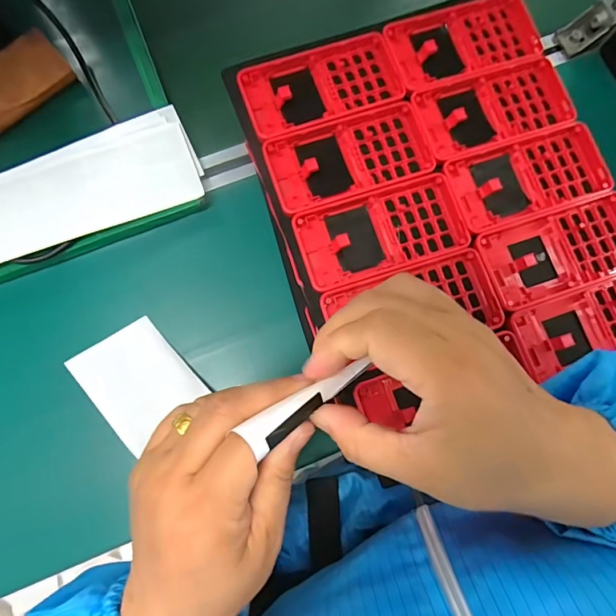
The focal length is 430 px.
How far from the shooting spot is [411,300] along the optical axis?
18.7 centimetres

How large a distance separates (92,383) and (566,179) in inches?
16.99

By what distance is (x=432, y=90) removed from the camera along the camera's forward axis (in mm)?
341

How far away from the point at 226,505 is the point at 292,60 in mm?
327

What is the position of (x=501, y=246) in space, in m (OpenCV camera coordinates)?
(0.146, -0.046, 0.323)

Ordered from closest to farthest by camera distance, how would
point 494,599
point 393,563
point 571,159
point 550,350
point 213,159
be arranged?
point 494,599 → point 393,563 → point 550,350 → point 571,159 → point 213,159

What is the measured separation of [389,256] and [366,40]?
0.601 feet

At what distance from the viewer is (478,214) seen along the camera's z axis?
0.328 m

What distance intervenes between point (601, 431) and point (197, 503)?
0.558ft

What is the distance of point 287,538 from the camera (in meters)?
0.311

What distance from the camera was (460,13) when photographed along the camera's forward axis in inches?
14.08

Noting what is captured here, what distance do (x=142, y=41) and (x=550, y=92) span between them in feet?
1.391

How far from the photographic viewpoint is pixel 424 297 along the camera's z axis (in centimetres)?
18.9

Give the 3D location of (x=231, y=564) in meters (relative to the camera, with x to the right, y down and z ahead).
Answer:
(-0.031, 0.104, 0.173)

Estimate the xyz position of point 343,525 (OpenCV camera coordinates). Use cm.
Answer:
(2.5, 15.5, 30.5)

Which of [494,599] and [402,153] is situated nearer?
[494,599]

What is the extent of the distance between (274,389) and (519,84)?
1.085 feet

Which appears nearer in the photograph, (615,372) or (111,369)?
(615,372)

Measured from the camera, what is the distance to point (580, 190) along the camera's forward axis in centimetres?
33.4

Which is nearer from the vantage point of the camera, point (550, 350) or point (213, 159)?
point (550, 350)

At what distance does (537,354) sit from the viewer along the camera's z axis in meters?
0.308

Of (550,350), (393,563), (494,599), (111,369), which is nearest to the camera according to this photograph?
(494,599)

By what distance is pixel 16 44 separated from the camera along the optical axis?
1.436 feet
